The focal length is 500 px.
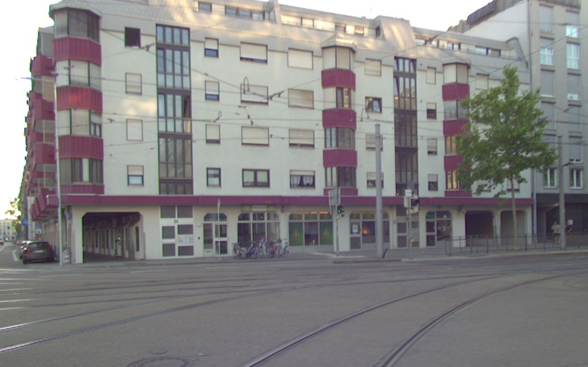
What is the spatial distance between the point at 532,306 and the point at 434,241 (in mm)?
33774

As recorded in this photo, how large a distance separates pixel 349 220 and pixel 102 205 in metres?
16.8

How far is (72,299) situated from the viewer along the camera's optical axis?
1171cm

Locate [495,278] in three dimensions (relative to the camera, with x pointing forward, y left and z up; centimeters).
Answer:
(1351, -553, -254)

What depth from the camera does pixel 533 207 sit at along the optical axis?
42.9m

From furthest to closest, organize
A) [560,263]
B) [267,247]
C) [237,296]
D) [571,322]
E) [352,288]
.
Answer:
[267,247]
[560,263]
[352,288]
[237,296]
[571,322]

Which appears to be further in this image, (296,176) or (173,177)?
(296,176)

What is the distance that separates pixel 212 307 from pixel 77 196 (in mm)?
21387

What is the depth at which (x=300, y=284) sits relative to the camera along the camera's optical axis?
1319cm

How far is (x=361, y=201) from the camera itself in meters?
36.6

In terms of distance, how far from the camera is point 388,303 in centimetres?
960

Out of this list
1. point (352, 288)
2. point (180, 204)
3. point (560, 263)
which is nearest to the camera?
point (352, 288)

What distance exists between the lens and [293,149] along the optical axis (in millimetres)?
34891

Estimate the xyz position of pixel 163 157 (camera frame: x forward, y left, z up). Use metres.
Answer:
(31.52, 8.17, 1.57)

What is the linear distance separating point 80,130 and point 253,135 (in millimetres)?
10734

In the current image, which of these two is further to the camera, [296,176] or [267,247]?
[296,176]

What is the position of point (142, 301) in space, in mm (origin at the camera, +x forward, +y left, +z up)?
(10838, 3345, -2539)

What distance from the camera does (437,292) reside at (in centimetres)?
1110

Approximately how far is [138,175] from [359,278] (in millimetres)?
20712

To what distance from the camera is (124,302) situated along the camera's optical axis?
35.3 ft

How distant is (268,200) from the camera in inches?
1278

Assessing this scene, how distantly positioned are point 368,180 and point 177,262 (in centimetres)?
1670

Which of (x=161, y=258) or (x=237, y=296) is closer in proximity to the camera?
(x=237, y=296)
